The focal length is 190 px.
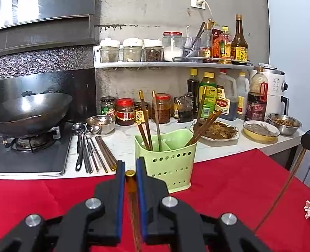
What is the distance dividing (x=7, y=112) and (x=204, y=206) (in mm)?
797

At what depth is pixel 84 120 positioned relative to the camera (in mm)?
871

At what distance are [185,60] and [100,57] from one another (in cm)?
36.3

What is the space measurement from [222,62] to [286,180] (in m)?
0.619

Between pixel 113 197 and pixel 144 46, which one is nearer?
pixel 113 197

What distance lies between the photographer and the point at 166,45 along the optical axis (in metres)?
0.783

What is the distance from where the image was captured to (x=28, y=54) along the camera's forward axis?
678 mm

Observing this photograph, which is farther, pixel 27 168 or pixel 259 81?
pixel 259 81

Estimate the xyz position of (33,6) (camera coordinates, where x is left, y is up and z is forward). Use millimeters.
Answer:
(490, 508, 561)

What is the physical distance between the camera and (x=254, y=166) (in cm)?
56.6

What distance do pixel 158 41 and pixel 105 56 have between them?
9.08 inches

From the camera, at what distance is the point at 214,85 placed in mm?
946

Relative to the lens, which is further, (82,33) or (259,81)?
(259,81)

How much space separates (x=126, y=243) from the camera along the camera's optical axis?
0.314 metres

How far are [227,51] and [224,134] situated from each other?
0.427m

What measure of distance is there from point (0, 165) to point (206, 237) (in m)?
0.656

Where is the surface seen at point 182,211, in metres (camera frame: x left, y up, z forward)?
(-0.013, -0.036, 0.074)

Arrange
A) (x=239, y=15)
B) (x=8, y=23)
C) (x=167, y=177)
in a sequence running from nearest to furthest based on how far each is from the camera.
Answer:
(x=167, y=177), (x=8, y=23), (x=239, y=15)

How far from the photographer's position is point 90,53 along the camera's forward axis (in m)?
0.773

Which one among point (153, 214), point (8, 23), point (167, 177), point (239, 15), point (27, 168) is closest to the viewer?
point (153, 214)

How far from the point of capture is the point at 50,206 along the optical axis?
368mm

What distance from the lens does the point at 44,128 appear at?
55.9cm

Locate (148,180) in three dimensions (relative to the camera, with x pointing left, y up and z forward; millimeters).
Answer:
(3, -29, 99)
